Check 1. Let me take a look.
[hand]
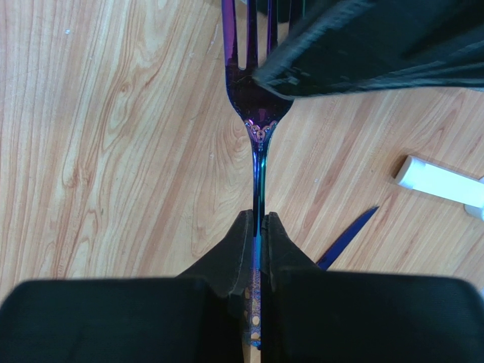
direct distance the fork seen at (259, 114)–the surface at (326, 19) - 53 mm
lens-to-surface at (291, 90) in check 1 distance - 93 mm
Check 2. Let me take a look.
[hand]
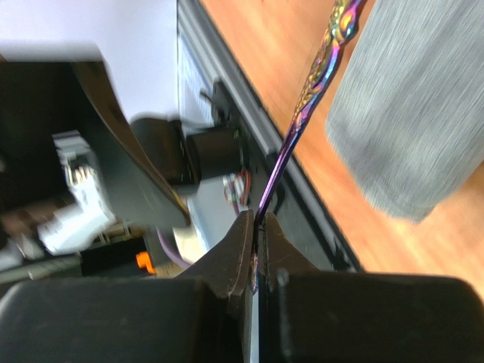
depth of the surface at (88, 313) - 33 mm
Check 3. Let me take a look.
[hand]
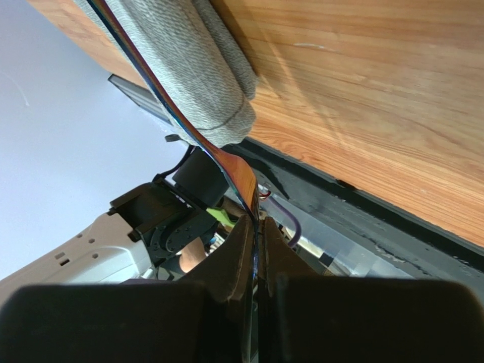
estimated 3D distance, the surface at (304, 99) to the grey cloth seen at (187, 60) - 54 mm
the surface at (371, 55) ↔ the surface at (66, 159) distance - 623 mm
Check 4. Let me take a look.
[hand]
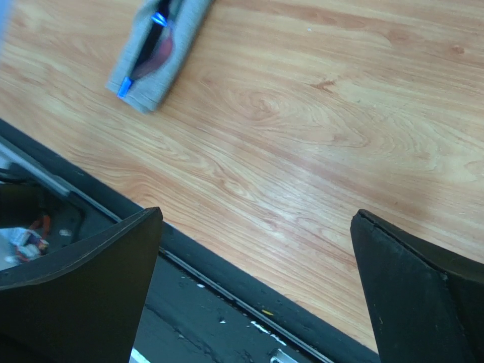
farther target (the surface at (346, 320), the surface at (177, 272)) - The surface at (177, 272)
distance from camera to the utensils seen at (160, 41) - 376 mm
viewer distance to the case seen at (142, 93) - 375 mm
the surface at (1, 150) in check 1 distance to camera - 201 mm
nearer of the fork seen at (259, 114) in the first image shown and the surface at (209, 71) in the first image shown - The fork seen at (259, 114) in the first image shown
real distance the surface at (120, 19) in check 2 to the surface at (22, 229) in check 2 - 474 mm
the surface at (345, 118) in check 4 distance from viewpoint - 293 mm
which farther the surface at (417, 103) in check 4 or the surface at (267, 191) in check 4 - The surface at (267, 191) in check 4
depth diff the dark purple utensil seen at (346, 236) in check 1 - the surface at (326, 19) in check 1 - 276 mm
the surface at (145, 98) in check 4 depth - 371 mm
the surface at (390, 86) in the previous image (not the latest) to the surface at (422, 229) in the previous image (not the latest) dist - 144 mm
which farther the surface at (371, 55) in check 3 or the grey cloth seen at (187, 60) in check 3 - The grey cloth seen at (187, 60) in check 3
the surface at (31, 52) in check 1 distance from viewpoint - 183 mm
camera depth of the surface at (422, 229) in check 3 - 205 mm
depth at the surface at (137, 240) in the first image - 263 mm
